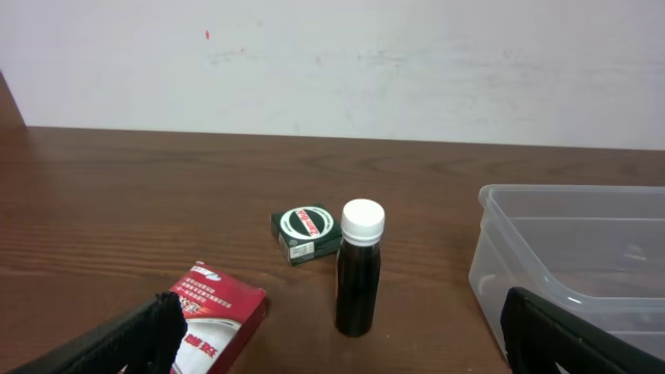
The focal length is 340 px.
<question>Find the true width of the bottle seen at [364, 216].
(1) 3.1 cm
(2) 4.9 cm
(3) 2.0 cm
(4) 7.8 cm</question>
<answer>(1) 3.1 cm</answer>
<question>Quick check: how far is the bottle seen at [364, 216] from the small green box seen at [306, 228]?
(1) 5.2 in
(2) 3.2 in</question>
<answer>(1) 5.2 in</answer>
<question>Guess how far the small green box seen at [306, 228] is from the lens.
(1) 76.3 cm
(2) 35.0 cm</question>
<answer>(2) 35.0 cm</answer>
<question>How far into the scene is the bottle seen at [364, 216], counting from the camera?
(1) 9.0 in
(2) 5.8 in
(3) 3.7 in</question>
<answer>(1) 9.0 in</answer>
